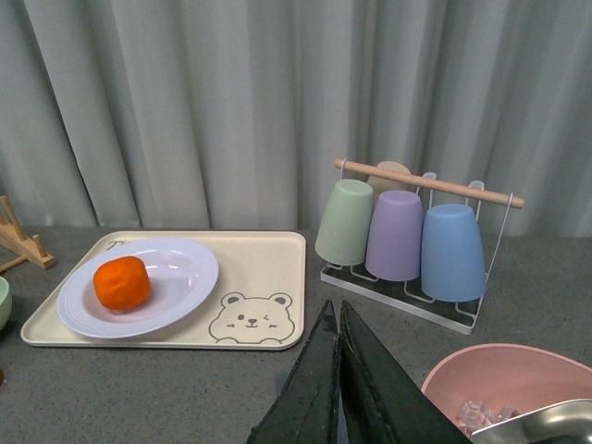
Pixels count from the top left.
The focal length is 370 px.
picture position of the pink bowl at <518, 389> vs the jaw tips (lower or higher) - lower
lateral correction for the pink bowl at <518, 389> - right
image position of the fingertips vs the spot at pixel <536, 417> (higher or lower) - higher
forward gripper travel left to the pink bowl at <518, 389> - 5.9 in
